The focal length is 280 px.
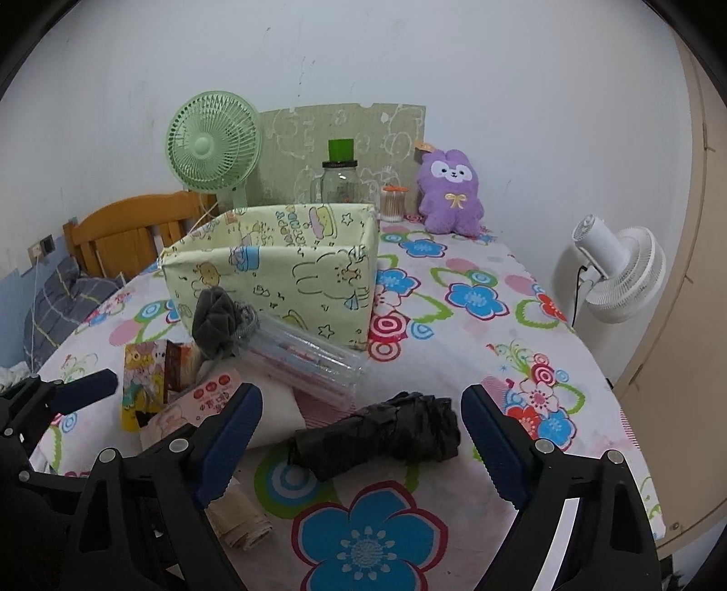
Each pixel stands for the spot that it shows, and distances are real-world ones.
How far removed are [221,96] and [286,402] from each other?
20.66 inches

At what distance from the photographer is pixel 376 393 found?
0.210 meters

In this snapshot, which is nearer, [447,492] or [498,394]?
[447,492]

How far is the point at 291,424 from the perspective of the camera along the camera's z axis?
6.45 inches

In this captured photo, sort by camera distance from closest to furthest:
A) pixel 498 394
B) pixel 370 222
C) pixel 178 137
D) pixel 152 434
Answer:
pixel 152 434 → pixel 498 394 → pixel 370 222 → pixel 178 137

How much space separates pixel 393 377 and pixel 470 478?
0.340 feet

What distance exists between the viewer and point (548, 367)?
0.725 ft

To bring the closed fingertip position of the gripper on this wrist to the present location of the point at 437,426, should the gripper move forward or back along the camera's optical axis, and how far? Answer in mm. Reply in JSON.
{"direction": "forward", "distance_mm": 26}

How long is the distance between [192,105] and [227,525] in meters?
0.612

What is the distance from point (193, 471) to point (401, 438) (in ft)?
0.371

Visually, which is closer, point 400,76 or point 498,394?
point 498,394

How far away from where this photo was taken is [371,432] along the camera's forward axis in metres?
0.140

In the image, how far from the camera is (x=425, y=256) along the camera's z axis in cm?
43.2

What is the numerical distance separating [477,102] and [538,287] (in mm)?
478

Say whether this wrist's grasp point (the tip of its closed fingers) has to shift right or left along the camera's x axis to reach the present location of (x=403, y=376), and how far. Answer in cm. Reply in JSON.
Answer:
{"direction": "right", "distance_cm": 3.3}

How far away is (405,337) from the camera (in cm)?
26.7

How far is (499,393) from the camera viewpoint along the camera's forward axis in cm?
20.1

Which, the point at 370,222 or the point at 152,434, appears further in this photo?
the point at 370,222

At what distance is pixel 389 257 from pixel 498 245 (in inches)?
9.52

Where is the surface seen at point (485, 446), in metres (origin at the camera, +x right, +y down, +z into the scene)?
(0.044, 0.049, 0.085)

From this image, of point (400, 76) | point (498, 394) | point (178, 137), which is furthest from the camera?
point (400, 76)

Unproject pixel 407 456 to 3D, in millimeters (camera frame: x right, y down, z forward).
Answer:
(28, 87, 149)

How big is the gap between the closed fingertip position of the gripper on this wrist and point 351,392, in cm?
7.5

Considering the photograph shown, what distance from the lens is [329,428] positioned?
144mm

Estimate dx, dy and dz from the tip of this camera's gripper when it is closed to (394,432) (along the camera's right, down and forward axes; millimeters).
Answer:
(17, 30, 14)

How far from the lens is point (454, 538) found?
0.369 ft

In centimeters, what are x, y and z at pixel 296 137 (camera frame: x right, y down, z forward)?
(-16.1, -42.8, 57.9)
